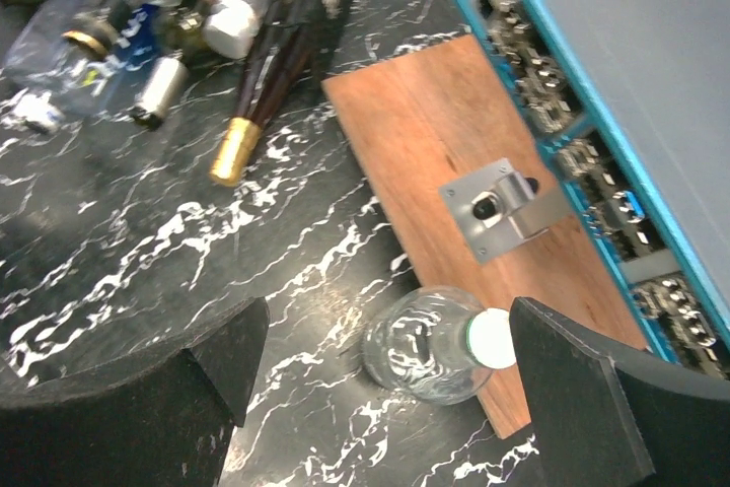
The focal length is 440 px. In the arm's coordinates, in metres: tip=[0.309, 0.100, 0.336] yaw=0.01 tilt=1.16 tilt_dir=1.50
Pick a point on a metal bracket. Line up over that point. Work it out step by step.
Metal bracket: pixel (496, 233)
Spot straight below the gripper: (329, 350)
Gap right in the picture: about 0.181 m
Gap up in the picture: about 0.127 m
Picture right, in the arm's axes = (cos(yaw), sin(yaw)) = (cos(0.01), sin(0.01)) = (1.000, 0.010)
Picture up, in the arm's axes = (-sin(yaw), cos(yaw)) = (-0.010, 1.000)
Move = gap right * picture right + gap up * picture up = 0.181 * (1.000, 0.010) + 0.127 * (-0.010, 1.000) = (0.180, 0.129) m
New position = tip + move = (0.309, 0.100) + (0.180, 0.129) = (0.489, 0.229) m
Distance to move = sqrt(0.180^2 + 0.129^2) = 0.221 m
Lined up before the move (within 0.02 m)? 0.221 >= 0.02, so no
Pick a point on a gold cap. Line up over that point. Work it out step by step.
Gold cap: pixel (242, 136)
Spot straight below the gripper: (329, 350)
Gap right in the picture: about -0.095 m
Gap up in the picture: about 0.202 m
Picture right, in the arm's axes = (cos(yaw), sin(yaw)) = (cos(0.01), sin(0.01)) = (1.000, 0.010)
Picture up, in the arm's axes = (-sin(yaw), cos(yaw)) = (-0.010, 1.000)
Move = gap right * picture right + gap up * picture up = -0.095 * (1.000, 0.010) + 0.202 * (-0.010, 1.000) = (-0.097, 0.201) m
New position = tip + move = (0.309, 0.100) + (-0.097, 0.201) = (0.212, 0.301) m
Distance to move = sqrt((-0.097)^2 + 0.201^2) = 0.223 m
Lined up before the move (within 0.02 m)? 0.223 >= 0.02, so no
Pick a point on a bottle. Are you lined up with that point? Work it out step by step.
Bottle: pixel (436, 340)
Spot straight below the gripper: (329, 350)
Gap right in the picture: about 0.063 m
Gap up in the picture: about -0.002 m
Picture right, in the arm's axes = (cos(yaw), sin(yaw)) = (cos(0.01), sin(0.01)) = (1.000, 0.010)
Picture up, in the arm's axes = (-sin(yaw), cos(yaw)) = (-0.010, 1.000)
Move = gap right * picture right + gap up * picture up = 0.063 * (1.000, 0.010) + (-0.002) * (-0.010, 1.000) = (0.063, -0.001) m
New position = tip + move = (0.309, 0.100) + (0.063, -0.001) = (0.372, 0.099) m
Distance to move = sqrt(0.063^2 + (-0.001)^2) = 0.063 m
Lined up (within 0.02 m)? 0.063 >= 0.02, so no
